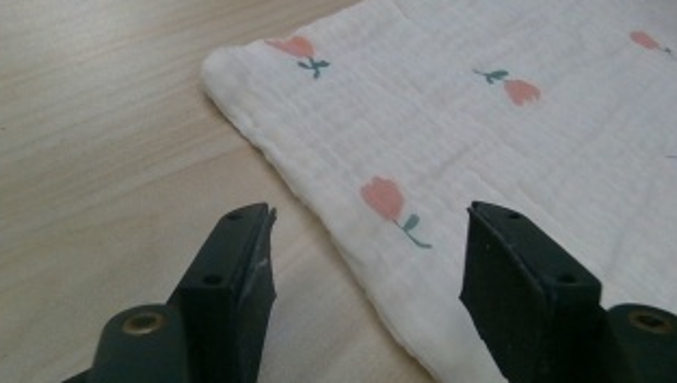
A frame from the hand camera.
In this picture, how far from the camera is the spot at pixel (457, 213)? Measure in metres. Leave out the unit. 0.162
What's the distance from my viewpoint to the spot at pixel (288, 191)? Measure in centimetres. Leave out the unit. 15.3
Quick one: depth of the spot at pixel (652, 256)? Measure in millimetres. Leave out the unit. 169
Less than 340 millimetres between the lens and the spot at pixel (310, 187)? Yes.
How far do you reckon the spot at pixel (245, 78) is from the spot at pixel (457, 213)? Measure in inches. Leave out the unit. 3.5
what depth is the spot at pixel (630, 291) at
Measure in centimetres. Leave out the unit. 15.8
